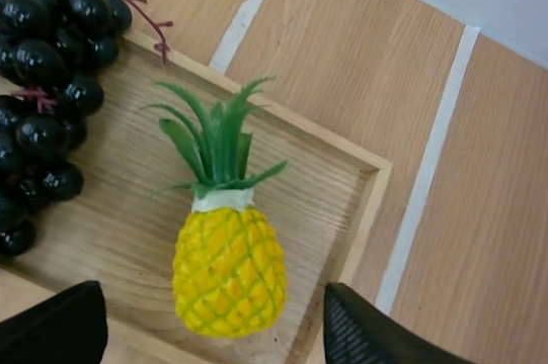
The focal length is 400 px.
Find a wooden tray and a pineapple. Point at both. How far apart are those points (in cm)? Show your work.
Wooden tray: pixel (112, 237), depth ≈ 22.5 cm
Pineapple: pixel (230, 282), depth ≈ 17.6 cm
Difference in the image plane ≈ 7.2 cm
Depth difference = 22.5 - 17.6 = 4.9 cm
Distance = √(difference in the image plane² + depth difference²) = √(7.2² + 4.9²) = 8.7 cm
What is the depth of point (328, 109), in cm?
27.6
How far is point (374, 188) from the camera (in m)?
0.24
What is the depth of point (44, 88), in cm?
18.5
